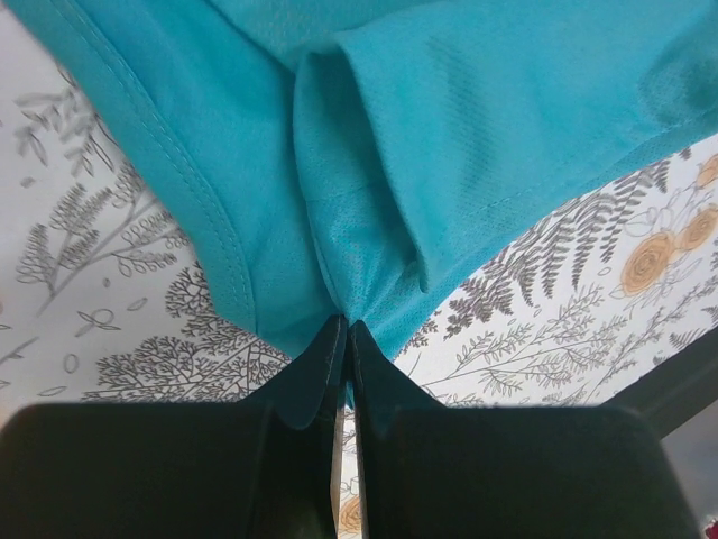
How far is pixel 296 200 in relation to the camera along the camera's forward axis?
5.70 inches

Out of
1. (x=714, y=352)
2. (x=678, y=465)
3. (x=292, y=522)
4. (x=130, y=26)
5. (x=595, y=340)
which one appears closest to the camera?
(x=292, y=522)

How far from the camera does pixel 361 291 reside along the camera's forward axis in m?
0.150

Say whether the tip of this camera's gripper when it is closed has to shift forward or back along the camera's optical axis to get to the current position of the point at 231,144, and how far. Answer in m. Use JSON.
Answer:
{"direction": "back", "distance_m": 0.024}

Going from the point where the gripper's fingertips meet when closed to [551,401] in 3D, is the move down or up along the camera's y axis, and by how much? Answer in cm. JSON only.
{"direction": "down", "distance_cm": 6.4}

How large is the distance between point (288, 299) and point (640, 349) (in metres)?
0.266

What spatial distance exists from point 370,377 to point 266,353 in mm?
89

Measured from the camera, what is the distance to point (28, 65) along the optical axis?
0.338ft

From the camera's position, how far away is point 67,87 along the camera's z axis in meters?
0.108

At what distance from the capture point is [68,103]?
110 mm

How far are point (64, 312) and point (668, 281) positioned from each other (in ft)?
1.037

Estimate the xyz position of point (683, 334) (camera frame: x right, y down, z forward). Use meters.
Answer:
(0.242, 0.044, 0.315)

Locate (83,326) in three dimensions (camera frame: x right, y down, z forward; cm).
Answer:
(-8.4, 1.7, 13.8)

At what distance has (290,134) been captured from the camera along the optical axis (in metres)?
0.135

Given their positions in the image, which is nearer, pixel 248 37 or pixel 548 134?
pixel 248 37

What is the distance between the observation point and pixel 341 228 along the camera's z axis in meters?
0.145

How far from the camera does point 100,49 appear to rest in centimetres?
10.2

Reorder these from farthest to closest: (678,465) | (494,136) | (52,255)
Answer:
(678,465)
(494,136)
(52,255)

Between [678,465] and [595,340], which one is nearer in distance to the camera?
[595,340]

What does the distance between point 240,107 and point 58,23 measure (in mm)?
44

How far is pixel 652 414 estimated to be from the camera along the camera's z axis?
0.362m

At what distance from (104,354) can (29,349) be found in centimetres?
2.1

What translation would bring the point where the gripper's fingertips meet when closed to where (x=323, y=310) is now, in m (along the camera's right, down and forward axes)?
(-0.008, -0.005, 0.008)

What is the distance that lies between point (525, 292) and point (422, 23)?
0.140 meters

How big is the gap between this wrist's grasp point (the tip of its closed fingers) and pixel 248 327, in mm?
34

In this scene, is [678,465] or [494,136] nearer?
[494,136]

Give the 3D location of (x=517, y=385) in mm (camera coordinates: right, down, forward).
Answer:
(98, 65, 256)
